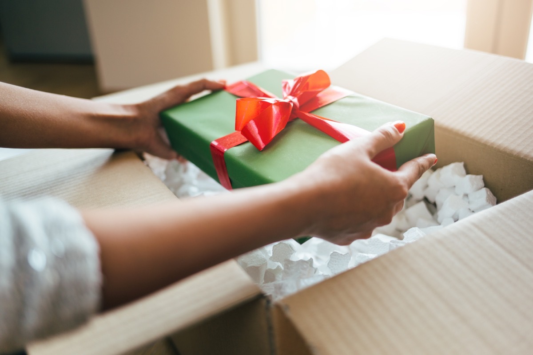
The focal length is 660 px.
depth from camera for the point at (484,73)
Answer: about 85.1 cm
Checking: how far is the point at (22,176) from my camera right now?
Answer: about 82.8 cm
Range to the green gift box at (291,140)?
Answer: about 75.8 cm
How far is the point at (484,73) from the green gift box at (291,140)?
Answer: about 28.5 cm
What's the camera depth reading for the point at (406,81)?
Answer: about 89.6 cm
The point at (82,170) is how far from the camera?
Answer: about 83.8 cm
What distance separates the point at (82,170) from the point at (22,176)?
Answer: about 7.4 cm
